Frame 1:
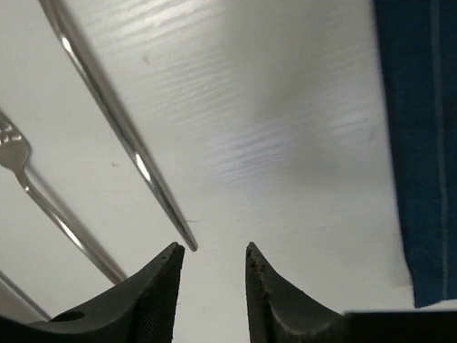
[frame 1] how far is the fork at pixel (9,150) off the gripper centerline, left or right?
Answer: That's 12.1 cm left.
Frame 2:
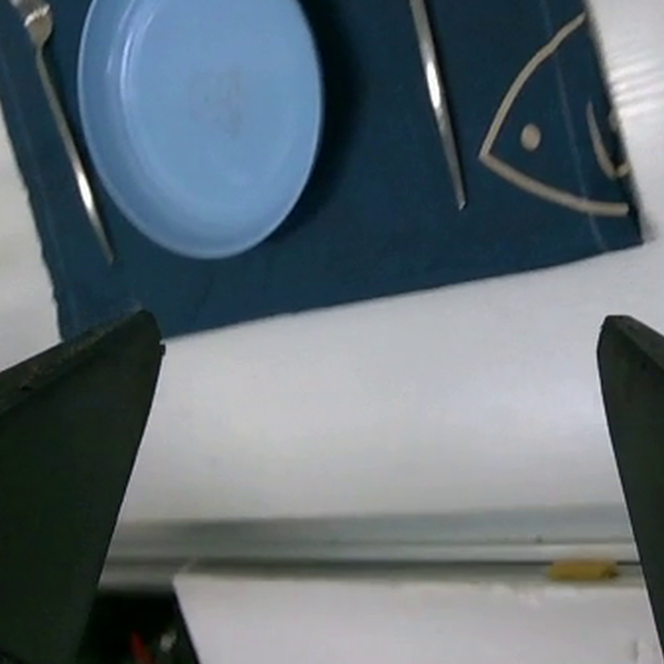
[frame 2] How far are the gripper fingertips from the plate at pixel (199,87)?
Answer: Approximately 38.8 cm.
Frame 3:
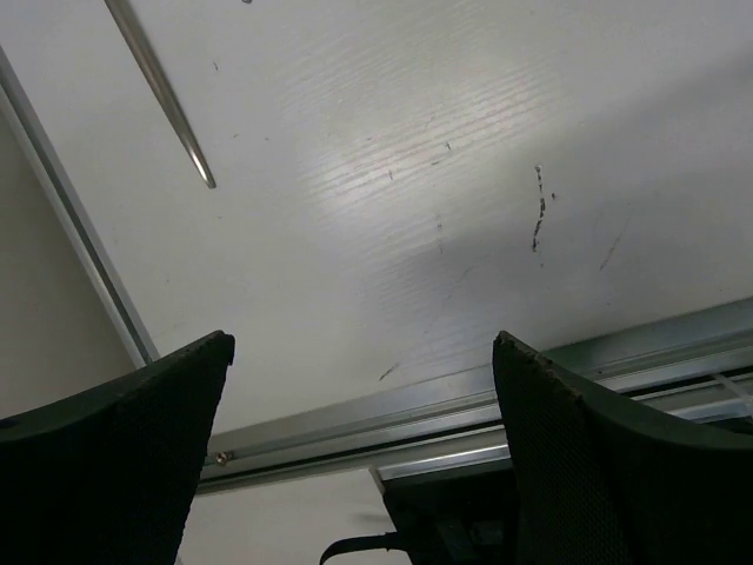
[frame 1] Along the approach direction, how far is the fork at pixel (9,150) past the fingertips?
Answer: 7.4 cm from the fingertips.
